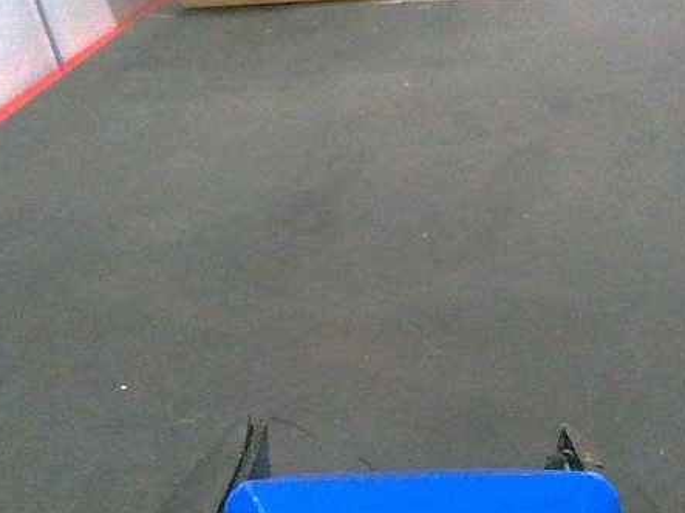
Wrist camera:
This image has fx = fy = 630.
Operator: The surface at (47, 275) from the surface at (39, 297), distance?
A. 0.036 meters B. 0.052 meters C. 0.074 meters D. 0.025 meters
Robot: A.
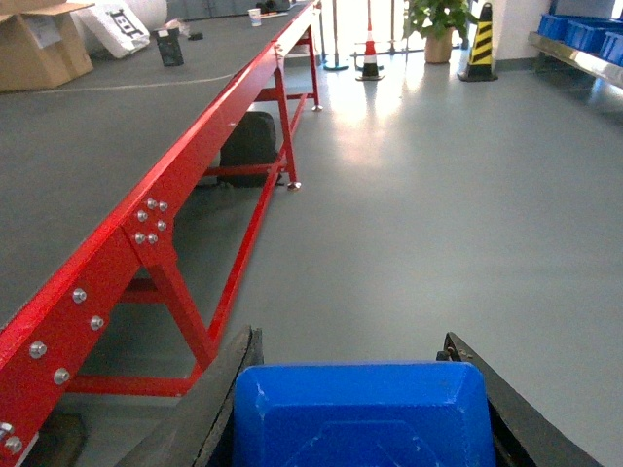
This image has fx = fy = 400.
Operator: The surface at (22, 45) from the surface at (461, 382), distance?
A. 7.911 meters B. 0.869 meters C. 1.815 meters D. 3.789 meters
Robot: C.
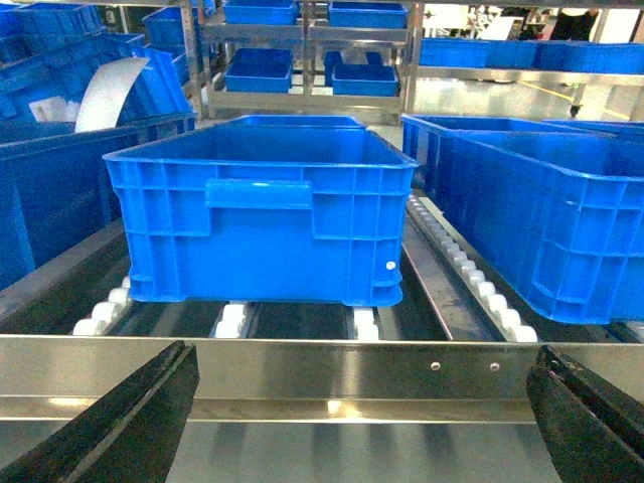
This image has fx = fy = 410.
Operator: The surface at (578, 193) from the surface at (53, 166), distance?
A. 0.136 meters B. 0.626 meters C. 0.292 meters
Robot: B.
